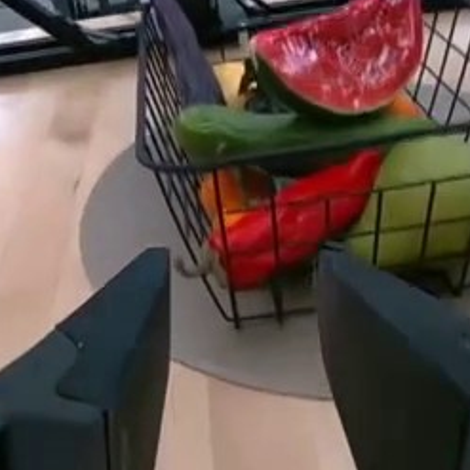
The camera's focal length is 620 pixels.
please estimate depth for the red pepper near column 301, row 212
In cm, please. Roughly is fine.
36
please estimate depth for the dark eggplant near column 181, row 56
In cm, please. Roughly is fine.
49
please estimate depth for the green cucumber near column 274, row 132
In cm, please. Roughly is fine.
39
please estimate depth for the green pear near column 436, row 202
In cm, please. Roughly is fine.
33
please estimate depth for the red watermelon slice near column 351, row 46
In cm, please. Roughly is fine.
39
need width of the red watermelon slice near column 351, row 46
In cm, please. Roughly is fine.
7
